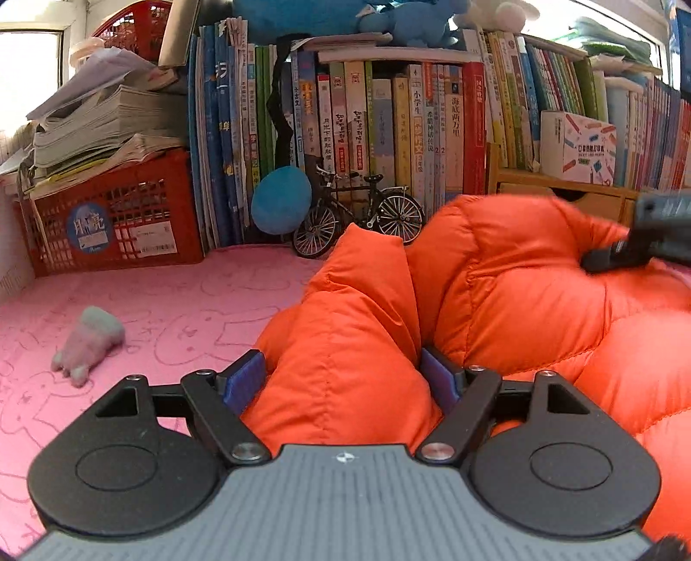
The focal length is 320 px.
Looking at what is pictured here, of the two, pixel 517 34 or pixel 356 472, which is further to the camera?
pixel 517 34

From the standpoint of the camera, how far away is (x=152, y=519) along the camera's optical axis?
3.6 centimetres

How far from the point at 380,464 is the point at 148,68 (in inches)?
16.66

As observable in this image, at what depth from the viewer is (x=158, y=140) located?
26.8 centimetres

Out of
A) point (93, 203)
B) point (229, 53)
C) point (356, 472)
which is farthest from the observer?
point (93, 203)

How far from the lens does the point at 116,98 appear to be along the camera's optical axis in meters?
0.23

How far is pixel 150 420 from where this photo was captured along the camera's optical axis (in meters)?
0.07

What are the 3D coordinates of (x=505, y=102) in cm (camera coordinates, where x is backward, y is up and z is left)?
(-36.1, 24.7, -22.6)

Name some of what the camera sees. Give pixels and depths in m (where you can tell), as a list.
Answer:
- pink bed sheet (151, 311): 0.269 m
- model bicycle (358, 215)
- red crate (116, 225): 0.345 m
- wooden drawer box (561, 194)
- orange puffer jacket (518, 302)

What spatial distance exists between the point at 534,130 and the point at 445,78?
0.529 ft

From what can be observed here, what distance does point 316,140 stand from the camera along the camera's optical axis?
36.1cm

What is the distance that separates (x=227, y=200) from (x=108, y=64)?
0.23 meters

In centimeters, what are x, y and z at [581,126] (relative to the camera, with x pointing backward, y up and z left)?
(-30.3, 20.2, -31.5)

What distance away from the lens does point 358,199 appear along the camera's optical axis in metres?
0.39

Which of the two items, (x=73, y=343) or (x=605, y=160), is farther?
(x=605, y=160)

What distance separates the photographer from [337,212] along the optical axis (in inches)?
14.17

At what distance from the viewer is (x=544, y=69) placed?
1.082ft

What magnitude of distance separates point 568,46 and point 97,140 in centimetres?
64.9
